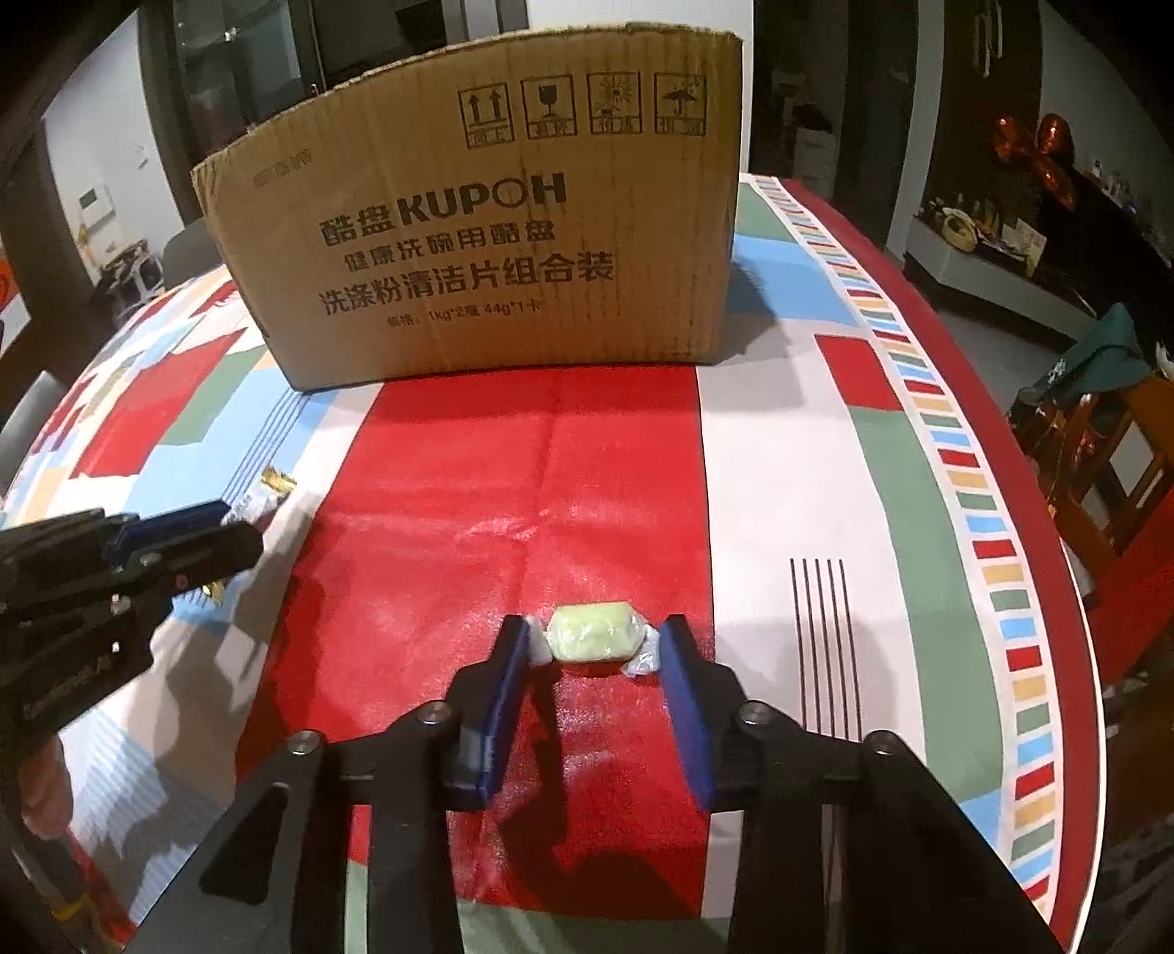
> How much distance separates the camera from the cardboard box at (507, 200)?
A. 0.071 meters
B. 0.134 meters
B
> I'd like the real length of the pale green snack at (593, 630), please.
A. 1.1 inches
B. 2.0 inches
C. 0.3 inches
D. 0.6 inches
A
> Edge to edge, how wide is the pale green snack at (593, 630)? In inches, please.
0.6 inches
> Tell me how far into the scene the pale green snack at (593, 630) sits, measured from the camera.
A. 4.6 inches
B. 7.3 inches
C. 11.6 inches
A
